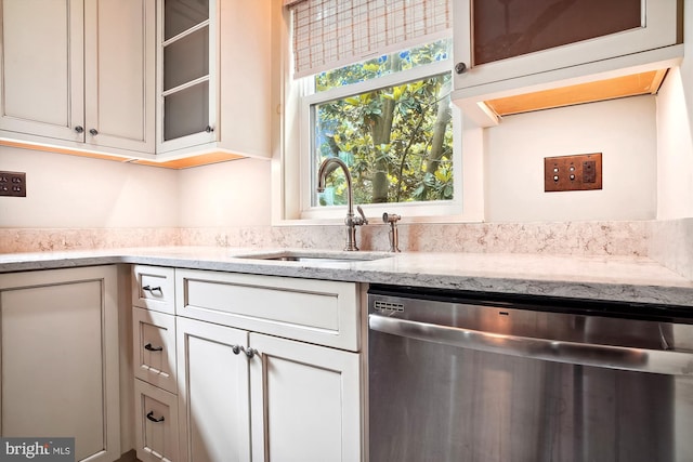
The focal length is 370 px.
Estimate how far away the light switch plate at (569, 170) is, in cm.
120.5
